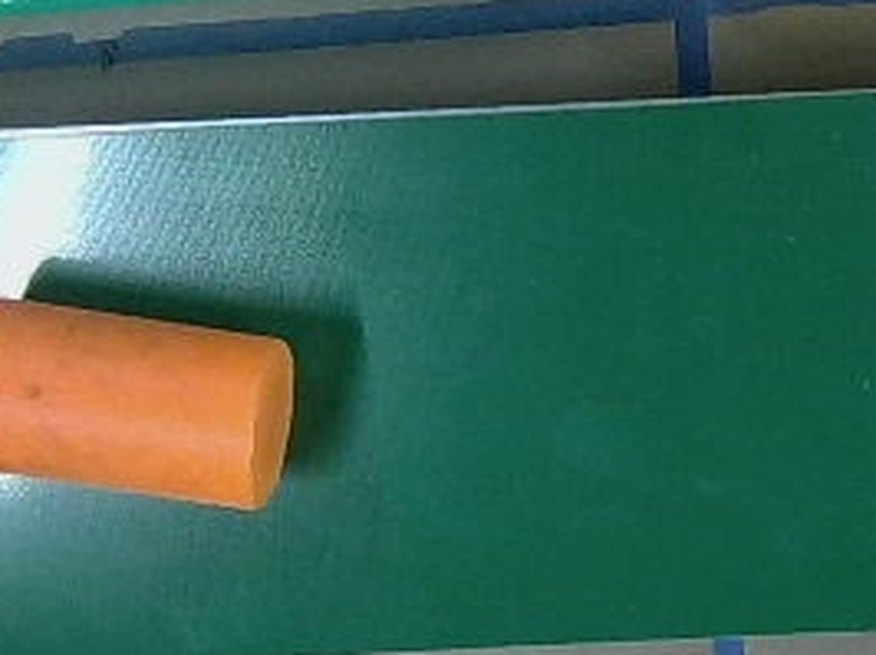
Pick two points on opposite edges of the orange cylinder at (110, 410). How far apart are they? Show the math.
Real size ≈ 4.4 cm
Endpoints: (99, 483), (125, 318)
Apparent size = √((125 - 99)² + (483 - 318)²) = 167 px
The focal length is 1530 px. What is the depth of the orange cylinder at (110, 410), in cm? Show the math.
Depth = focal length · real size / apparent size = 1530 · 4.4 / 167 = 40.3 cm
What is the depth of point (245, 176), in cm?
41.0
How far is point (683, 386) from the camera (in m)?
0.417
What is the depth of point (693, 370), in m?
0.416
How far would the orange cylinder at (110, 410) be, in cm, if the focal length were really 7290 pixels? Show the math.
Depth = focal length · real size / apparent size = 7290 · 4.4 / 167 = 192.1 cm
